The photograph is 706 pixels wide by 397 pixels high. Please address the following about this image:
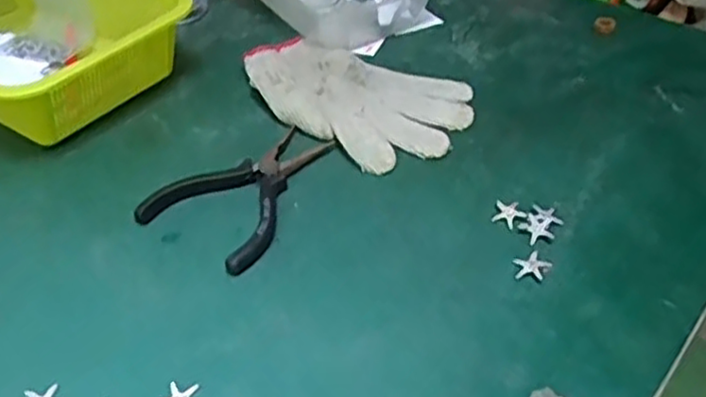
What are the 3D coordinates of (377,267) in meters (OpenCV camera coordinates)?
(0.016, 0.046, 0.468)

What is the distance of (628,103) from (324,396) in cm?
38.2

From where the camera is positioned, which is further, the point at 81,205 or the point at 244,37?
the point at 244,37

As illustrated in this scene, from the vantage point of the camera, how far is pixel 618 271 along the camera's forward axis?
0.457m

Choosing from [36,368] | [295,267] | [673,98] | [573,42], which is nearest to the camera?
[36,368]

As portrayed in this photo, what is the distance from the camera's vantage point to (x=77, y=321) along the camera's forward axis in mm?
432

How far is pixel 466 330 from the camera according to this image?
42.3cm

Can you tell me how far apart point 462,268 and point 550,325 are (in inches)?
2.70

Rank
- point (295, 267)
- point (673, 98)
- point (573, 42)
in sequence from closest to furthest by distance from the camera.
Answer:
1. point (295, 267)
2. point (673, 98)
3. point (573, 42)

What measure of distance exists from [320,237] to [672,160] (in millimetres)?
279

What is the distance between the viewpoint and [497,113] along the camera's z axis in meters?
0.590

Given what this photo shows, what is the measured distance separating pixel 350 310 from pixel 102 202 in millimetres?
208

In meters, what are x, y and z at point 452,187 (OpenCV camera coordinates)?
(0.074, -0.008, 0.525)

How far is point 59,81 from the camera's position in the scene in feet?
1.722

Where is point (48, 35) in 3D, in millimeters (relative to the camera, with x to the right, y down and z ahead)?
(-299, -160, 693)

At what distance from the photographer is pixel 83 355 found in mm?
412

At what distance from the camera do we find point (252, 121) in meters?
0.596

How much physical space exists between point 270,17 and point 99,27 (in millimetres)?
172

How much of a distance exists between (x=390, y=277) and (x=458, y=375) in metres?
0.085

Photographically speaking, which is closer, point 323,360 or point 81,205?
point 323,360

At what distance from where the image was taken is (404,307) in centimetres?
43.8

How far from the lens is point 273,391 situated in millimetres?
394

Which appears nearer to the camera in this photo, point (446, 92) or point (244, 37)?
point (446, 92)
